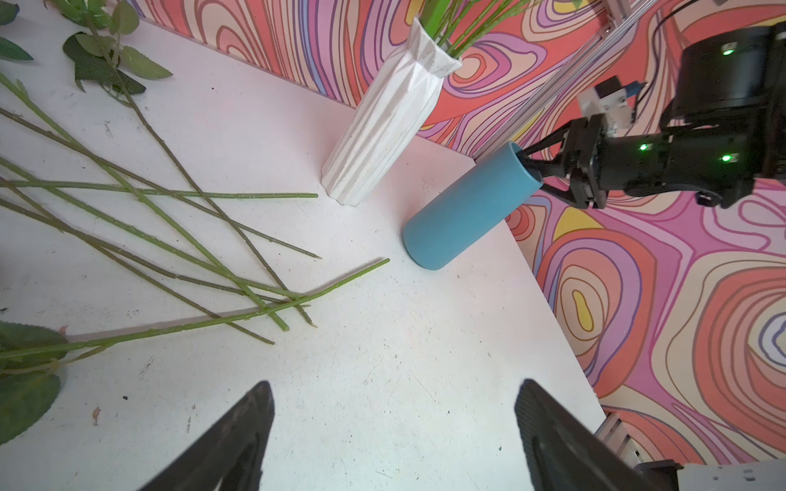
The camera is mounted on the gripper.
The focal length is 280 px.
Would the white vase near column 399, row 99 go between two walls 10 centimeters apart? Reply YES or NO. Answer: YES
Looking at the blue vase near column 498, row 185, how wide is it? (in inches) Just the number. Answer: 3.3
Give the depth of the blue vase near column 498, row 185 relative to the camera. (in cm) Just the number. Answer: 35.9
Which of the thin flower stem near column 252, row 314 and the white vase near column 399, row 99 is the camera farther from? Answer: white vase
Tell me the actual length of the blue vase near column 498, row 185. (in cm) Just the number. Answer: 20.8
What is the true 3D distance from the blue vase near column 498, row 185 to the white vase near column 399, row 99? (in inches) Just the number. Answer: 6.3
